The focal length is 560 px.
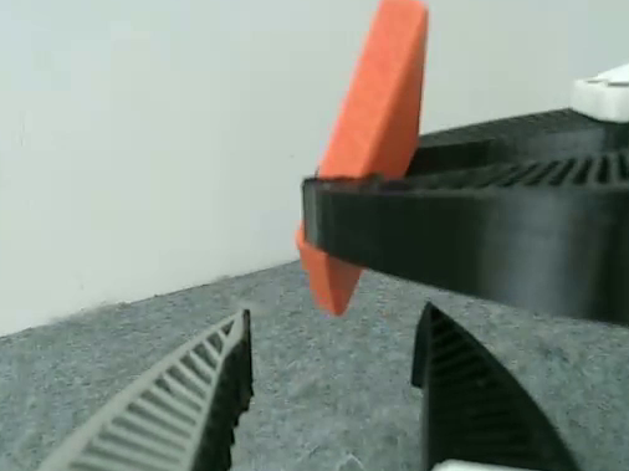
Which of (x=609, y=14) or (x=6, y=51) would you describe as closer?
(x=6, y=51)

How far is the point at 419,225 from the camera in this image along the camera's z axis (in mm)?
84

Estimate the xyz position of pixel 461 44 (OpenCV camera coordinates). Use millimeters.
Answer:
(165, -214, 631)

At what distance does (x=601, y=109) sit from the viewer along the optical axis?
113mm

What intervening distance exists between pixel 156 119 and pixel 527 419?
49.9 centimetres

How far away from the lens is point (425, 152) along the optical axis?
0.12m

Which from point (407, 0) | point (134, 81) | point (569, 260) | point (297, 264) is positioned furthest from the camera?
point (297, 264)

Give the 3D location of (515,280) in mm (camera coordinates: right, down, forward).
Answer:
(27, 6, 77)

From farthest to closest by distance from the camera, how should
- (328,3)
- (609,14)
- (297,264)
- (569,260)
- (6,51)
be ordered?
(609,14) → (297,264) → (328,3) → (6,51) → (569,260)

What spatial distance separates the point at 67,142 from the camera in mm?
509

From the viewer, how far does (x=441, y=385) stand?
9.9 centimetres

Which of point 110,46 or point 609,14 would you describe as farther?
point 609,14

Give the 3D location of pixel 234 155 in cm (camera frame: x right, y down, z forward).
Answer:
(-8.3, -8.2, 57.7)

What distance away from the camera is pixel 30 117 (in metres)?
0.49

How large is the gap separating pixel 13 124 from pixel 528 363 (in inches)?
19.53

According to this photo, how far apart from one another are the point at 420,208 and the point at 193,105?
0.49 meters

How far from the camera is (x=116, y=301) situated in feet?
1.91

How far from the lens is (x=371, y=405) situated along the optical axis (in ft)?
1.46

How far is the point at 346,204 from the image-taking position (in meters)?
0.09

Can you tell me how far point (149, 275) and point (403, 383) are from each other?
28.5 centimetres

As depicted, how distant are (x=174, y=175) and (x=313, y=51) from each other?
0.19m

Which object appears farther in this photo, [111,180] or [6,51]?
[111,180]
